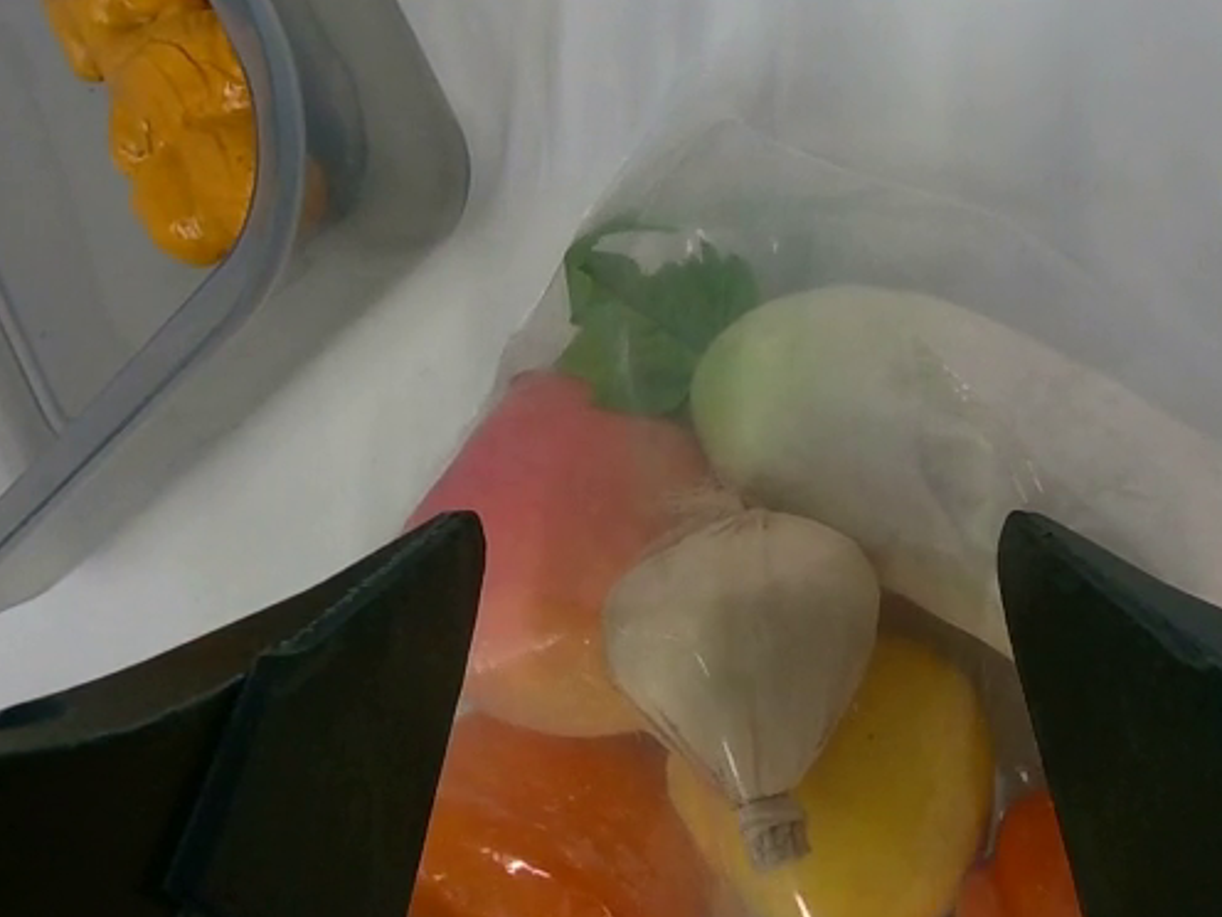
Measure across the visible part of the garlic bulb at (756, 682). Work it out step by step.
True span ≈ 4.5 cm
Endpoints: (672, 747), (877, 590)
Apparent span = √((877 − 672)² + (747 − 590)²) = 258 px
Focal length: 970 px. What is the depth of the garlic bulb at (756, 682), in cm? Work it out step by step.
Distance from the camera = focal length × true span / apparent span = 970 × 4.5 / 258 = 16.9 cm
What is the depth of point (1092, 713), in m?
0.112
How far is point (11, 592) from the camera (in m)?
0.347
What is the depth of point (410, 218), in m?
0.264
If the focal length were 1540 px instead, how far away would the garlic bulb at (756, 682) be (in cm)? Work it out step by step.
Distance from the camera = focal length × true span / apparent span = 1540 × 4.5 / 258 = 26.9 cm
